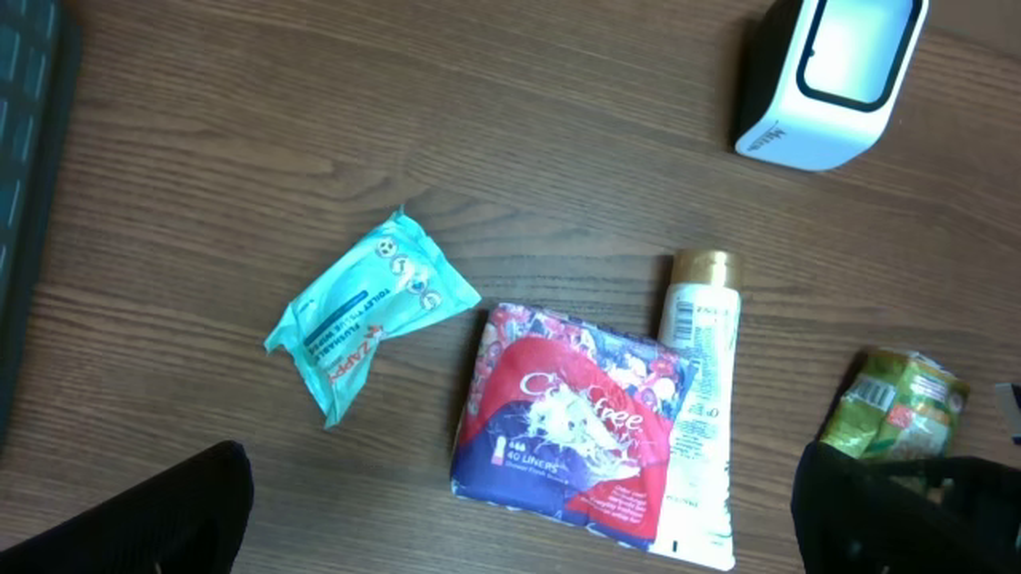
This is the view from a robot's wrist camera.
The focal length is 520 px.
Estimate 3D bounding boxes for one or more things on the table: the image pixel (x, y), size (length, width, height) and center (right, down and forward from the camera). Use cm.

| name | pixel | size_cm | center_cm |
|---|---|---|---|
| light blue packet | [396, 281] | [12.5, 7.7, 2.8] | [-9.3, 1.9, 33.9] |

